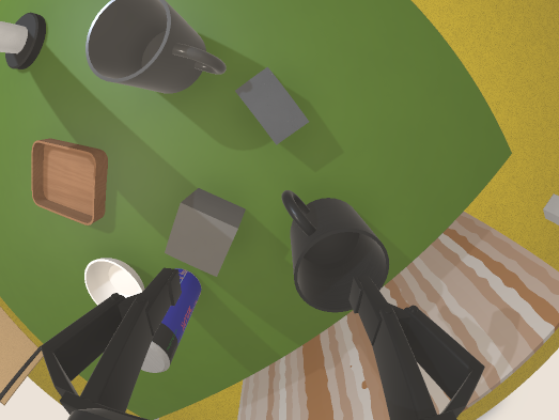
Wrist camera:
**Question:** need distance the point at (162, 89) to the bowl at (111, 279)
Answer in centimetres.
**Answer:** Roughly 27.4 cm.

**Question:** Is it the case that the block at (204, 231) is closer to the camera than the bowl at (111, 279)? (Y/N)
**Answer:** Y.

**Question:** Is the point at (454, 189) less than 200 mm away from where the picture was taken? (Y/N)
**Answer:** N.

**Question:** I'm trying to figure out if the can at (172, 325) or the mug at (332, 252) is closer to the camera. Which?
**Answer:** The can.

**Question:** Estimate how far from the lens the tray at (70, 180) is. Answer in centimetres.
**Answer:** Roughly 27.9 cm.

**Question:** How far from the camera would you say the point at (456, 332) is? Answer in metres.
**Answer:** Roughly 0.430 m.

